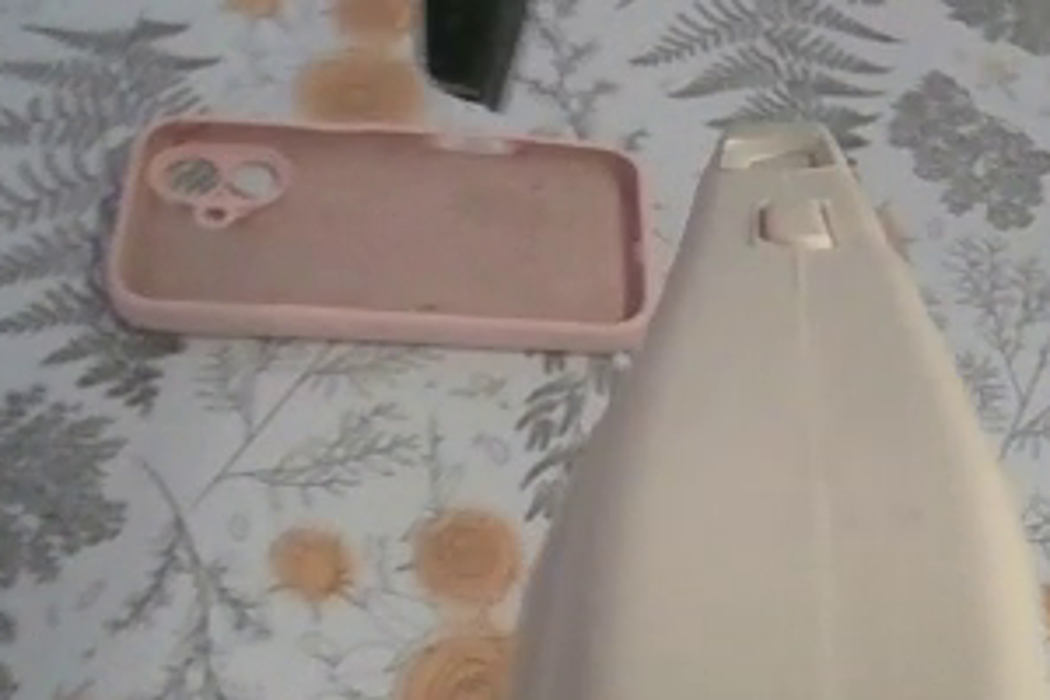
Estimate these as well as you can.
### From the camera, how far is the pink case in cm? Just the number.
44.8

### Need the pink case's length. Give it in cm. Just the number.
15.4

